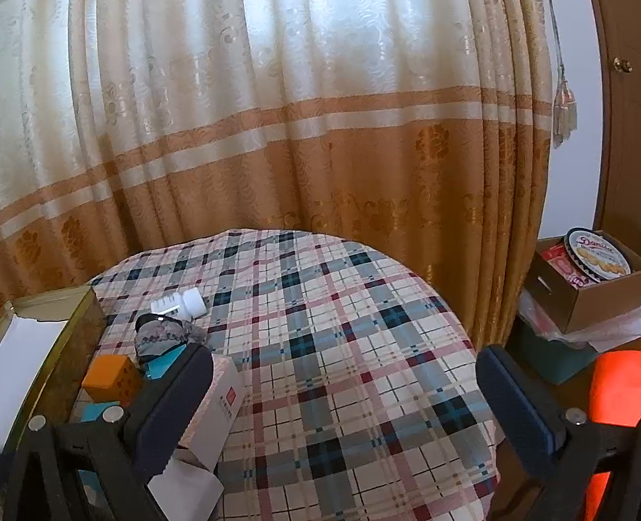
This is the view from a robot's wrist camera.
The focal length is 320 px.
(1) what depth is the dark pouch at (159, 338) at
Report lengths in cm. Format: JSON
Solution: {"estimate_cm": 23.0}
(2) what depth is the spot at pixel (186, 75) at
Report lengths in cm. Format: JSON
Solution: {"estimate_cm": 42.7}
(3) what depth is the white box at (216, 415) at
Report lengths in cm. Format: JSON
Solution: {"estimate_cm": 17.7}
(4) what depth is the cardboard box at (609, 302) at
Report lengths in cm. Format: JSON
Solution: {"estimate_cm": 57.1}
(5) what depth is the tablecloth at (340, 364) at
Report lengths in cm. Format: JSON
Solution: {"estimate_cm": 23.2}
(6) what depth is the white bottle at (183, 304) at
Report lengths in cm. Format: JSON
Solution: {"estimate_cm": 29.9}
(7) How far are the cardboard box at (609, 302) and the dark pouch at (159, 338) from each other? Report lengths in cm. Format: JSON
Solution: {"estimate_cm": 95.0}
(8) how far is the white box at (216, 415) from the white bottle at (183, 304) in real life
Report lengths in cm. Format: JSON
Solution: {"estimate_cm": 15.1}
